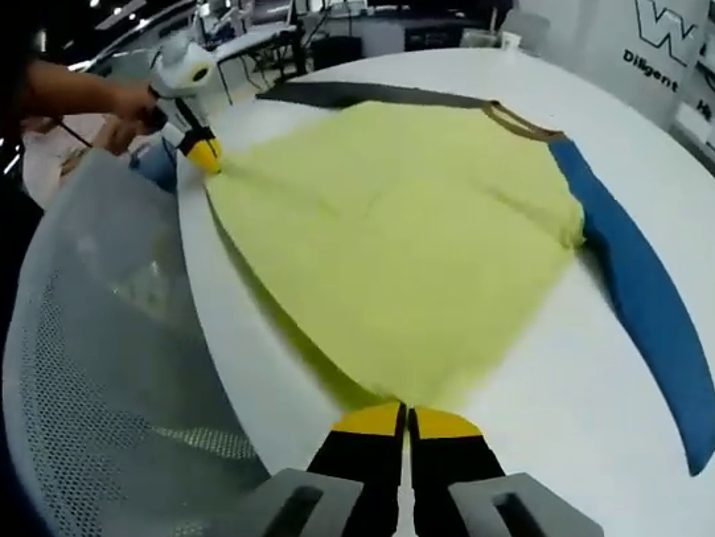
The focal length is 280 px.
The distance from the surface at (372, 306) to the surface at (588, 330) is 0.171 metres.
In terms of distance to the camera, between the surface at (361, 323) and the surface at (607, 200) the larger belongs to the surface at (607, 200).
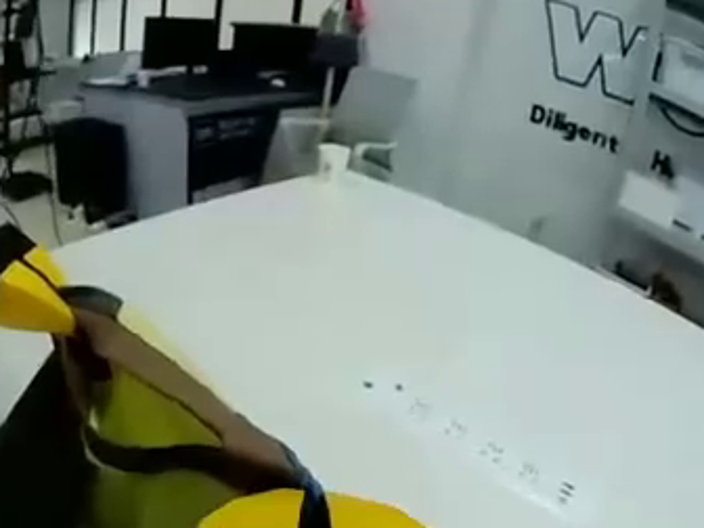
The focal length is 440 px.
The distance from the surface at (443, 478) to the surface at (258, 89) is 2.404 metres.
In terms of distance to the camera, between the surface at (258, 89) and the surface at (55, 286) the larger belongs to the surface at (258, 89).
